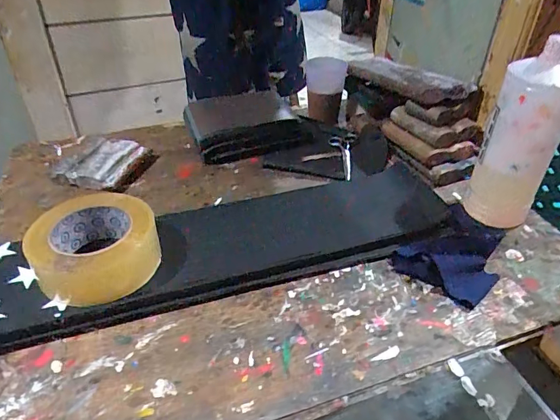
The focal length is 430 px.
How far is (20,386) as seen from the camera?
401 millimetres

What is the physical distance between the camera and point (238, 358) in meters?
0.42

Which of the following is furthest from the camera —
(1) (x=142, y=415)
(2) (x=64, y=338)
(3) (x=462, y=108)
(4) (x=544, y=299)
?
(3) (x=462, y=108)

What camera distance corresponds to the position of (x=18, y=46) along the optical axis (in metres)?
1.04

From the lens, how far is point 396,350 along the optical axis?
0.43m

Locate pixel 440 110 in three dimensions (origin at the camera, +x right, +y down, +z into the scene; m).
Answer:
(0.240, -0.148, 0.638)

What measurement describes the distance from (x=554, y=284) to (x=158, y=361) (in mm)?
448

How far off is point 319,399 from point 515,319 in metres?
0.24

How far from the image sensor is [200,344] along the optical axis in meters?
0.44

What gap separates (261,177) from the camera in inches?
26.25

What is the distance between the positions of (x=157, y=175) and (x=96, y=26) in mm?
576

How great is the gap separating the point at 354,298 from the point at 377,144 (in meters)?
0.29

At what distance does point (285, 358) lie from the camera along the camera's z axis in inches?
16.84

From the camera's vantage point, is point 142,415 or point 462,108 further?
point 462,108

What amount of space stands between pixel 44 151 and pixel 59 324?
0.36 m

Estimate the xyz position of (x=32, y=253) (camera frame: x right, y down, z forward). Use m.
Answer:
(-0.232, 0.041, 0.415)

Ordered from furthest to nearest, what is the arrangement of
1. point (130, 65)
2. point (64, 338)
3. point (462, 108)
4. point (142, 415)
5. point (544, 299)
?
point (130, 65)
point (462, 108)
point (544, 299)
point (64, 338)
point (142, 415)

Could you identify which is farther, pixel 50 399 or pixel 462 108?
pixel 462 108

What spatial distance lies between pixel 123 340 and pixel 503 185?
47.8cm

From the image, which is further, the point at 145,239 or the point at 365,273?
the point at 365,273

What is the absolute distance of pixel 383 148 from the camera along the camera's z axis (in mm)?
678

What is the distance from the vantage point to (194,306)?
1.550ft

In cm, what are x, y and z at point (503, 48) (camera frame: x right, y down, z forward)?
(32.7, -23.6, 62.3)
